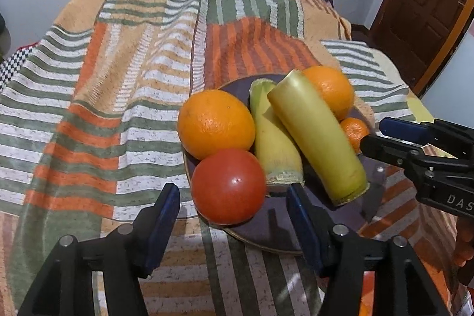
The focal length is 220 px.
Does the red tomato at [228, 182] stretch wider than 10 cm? No
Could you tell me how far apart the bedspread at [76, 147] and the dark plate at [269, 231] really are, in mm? Roughly 191 mm.
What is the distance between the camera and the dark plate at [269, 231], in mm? That's 147 mm.
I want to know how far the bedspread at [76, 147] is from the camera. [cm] 16.9 cm, roughly.
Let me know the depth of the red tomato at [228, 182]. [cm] Roughly 12.2 cm from the viewpoint.
